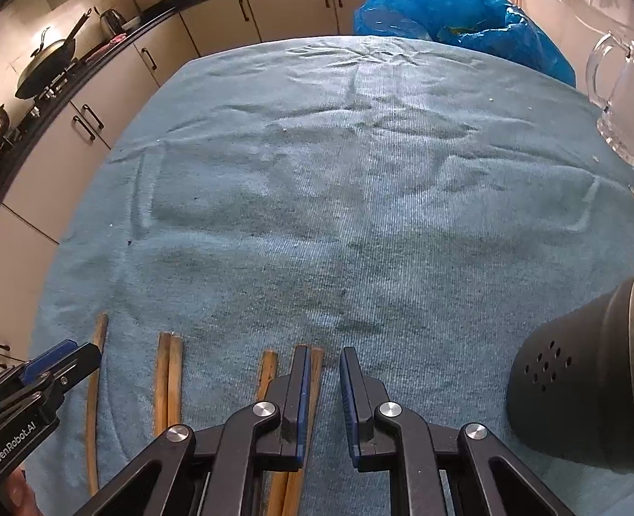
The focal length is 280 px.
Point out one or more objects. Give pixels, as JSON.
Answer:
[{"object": "dark holder", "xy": [578, 386]}]

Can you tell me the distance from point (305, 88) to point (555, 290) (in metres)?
0.260

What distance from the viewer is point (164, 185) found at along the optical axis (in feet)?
0.670

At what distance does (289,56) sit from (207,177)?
0.676ft

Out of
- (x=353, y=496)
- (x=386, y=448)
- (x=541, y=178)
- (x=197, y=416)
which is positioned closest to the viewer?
(x=386, y=448)

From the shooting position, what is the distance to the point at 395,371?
0.402 feet

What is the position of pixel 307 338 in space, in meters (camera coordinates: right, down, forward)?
(-0.005, 0.040, 0.136)

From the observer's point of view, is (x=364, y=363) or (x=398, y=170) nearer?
(x=364, y=363)

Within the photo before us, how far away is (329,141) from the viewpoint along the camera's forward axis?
0.635ft

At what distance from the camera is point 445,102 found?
0.663 feet

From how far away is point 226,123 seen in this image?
0.743 feet

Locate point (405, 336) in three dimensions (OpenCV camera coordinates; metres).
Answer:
(0.043, 0.038, 0.129)

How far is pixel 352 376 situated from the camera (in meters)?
0.096

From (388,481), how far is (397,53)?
0.382 m

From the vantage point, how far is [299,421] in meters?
0.074

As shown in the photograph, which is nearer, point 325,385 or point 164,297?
point 325,385

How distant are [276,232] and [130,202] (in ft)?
0.494

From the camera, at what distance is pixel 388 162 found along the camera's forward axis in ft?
0.580
